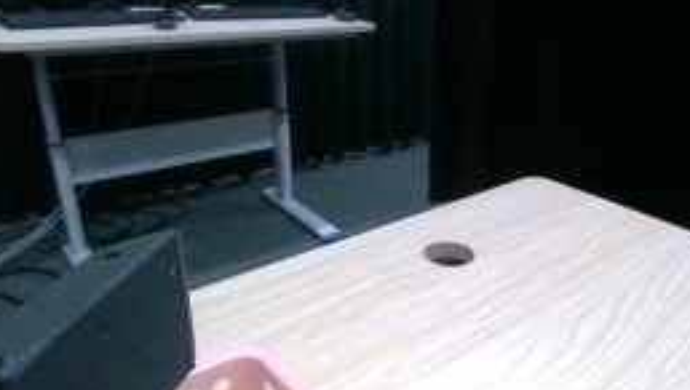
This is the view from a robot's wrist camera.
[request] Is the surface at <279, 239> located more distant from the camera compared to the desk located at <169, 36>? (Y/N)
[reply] Y.
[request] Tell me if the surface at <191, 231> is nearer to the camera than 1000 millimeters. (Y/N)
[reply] N.
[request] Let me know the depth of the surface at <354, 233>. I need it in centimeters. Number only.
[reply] 216.5
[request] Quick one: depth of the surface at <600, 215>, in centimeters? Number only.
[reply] 63.7
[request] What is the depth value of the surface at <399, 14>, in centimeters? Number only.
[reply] 277.1
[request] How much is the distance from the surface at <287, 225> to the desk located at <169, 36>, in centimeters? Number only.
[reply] 86.1
